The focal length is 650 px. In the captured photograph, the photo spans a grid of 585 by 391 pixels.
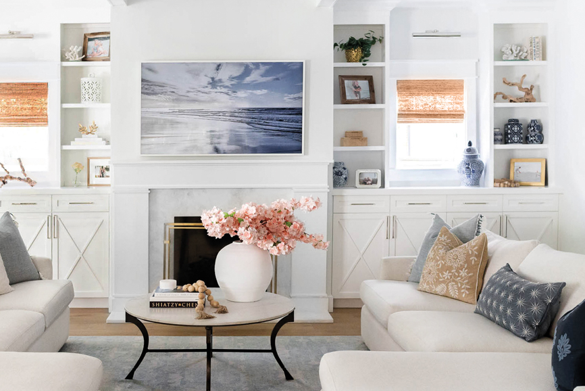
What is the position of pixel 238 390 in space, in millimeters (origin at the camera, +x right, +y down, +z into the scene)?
(-281, 1020, 3331)

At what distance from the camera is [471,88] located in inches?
234

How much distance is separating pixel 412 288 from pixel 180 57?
2.56 meters

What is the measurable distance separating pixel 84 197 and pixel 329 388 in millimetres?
3444

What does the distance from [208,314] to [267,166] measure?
2177 mm

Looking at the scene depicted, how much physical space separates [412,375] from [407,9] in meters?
4.20

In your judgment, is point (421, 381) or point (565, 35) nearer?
point (421, 381)

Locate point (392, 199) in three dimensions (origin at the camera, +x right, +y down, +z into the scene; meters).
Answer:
(0.82, 0.04, 5.48)

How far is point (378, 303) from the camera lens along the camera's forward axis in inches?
151

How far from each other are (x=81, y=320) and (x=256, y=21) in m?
2.71

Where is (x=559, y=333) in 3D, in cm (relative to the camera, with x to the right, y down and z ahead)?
(91, 47, 231)

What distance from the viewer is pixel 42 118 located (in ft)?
17.8

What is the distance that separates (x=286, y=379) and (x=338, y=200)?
216 cm

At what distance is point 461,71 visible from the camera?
5.92 metres

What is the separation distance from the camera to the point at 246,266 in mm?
3489

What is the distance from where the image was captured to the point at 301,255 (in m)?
5.23

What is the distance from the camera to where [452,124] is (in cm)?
596

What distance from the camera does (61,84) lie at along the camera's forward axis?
5.42 meters

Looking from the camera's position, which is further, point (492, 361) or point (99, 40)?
point (99, 40)

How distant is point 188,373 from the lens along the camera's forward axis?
3.59 metres

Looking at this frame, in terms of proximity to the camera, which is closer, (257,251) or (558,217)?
(257,251)

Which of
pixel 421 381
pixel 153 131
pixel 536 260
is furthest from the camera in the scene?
pixel 153 131

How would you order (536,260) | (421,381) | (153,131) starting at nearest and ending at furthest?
1. (421,381)
2. (536,260)
3. (153,131)
